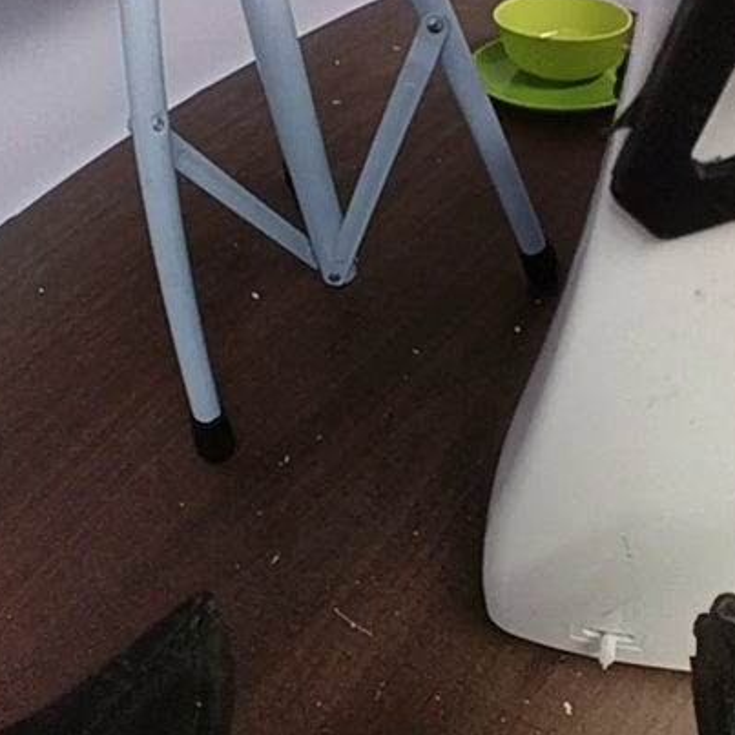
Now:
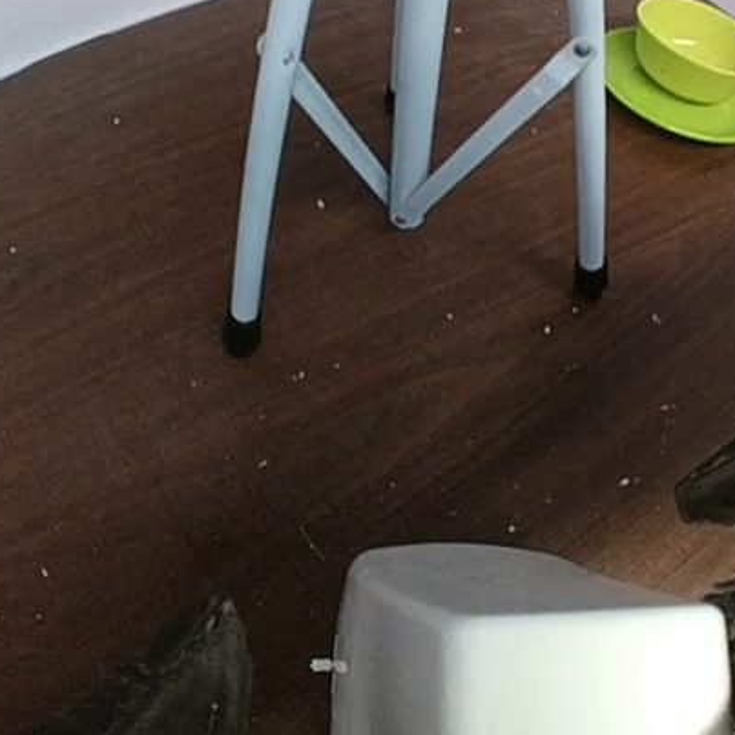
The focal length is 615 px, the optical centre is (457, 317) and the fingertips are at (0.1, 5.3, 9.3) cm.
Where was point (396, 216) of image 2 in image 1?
[329, 274]
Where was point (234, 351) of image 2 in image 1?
[212, 458]
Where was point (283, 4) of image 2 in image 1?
[133, 67]
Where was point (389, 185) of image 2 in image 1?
[311, 246]
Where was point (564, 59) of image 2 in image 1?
[422, 42]
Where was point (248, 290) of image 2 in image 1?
[202, 389]
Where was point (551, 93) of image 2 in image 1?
[423, 82]
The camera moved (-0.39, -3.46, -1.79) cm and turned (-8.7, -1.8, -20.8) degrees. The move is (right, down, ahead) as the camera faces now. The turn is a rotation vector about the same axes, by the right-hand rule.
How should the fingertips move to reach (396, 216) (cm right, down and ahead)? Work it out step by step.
Match in image 1: (329, 274)
Lens distortion: small
Without the rotation = (329, 274) rotated by (8.7, 1.8, 20.8) degrees = (387, 140)
Disparity in y = 140 - 216 = -76 px
Pixels from centre = 140 - 317 = -177 px
Depth = (focal length * move down - pixels from centre * move ahead) / disparity = (615 * (-3.46) - (-177) * (-1.79)) / (-76) = (-2127.9 - 316.83) / (-76) = -2444.73 / (-76) = 32.2 cm
Right of the camera = (x - centre x) * depth / focal length = (396 - 457) * 32.2 / 615 = -3.2 cm
Down from the camera = (y - centre y) * depth / focal length = (216 - 317) * 32.2 / 615 = -5.3 cm
Offset = (right, down, depth) - fingertips = (-3.2, -5.3, 32.2) - (0.1, 5.3, 9.3) = (-3.3, -10.6, 22.9) cm
Would the fingertips close on that exact spot? no
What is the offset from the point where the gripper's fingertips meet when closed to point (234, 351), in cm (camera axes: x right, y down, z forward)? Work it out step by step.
Match in image 1: (212, 458)
Lens distortion: significant, but it mostly cancels in the depth
Without the rotation = (212, 458) rotated by (8.7, 1.8, 20.8) degrees = (220, 274)
Disparity in y = 274 - 351 = -77 px
Pixels from centre = 274 - 317 = -43 px
Depth = (focal length * move down - pixels from centre * move ahead) / disparity = (615 * (-3.46) - (-43) * (-1.79)) / (-77) = (-2127.9 - 76.97) / (-77) = -2204.87 / (-77) = 28.6 cm
Right of the camera ≈ -10.9 cm
Down from the camera ≈ 1.6 cm
Offset = (right, down, depth) - fingertips = (-10.9, 1.6, 28.6) - (0.1, 5.3, 9.3) = (-11.0, -3.7, 19.3) cm
Would the fingertips close on that exact spot? no
